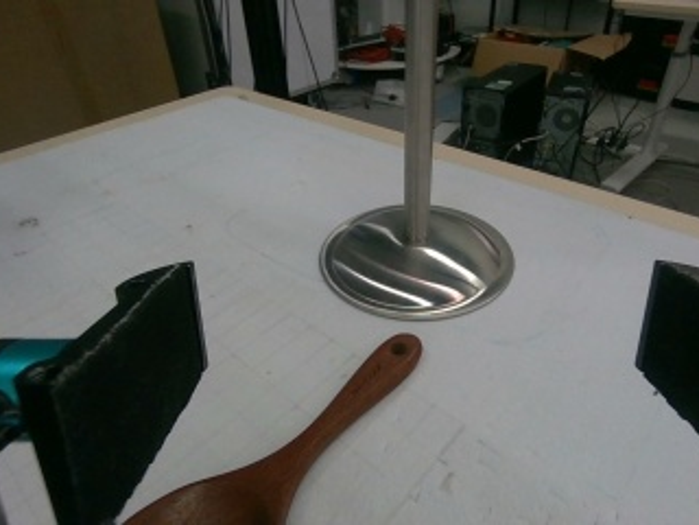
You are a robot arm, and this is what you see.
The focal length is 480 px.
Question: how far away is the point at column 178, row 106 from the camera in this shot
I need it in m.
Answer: 0.742

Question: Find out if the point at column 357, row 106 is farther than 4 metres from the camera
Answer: No

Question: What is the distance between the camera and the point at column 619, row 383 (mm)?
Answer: 260

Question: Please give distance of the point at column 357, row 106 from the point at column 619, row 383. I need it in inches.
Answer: 101.9

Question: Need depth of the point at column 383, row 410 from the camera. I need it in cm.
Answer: 25.8

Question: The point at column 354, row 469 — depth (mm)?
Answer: 232

